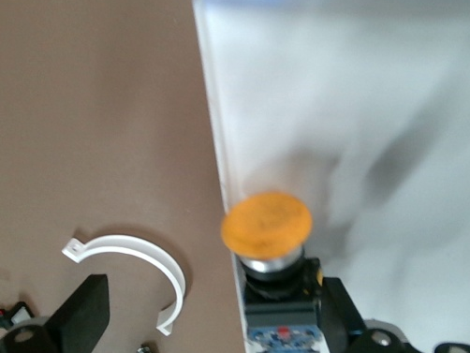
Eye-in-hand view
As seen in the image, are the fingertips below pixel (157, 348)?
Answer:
No.
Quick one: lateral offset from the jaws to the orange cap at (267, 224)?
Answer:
It's 2.1 centimetres to the right.
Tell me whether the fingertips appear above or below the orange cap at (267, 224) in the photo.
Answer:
In the photo, the fingertips are below the orange cap at (267, 224).
